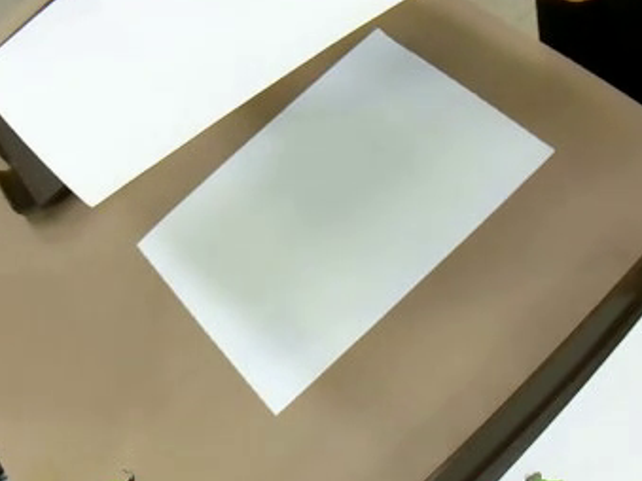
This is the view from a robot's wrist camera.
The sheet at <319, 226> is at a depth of 54.1 centimetres.
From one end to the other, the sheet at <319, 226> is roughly 29.4 centimetres.
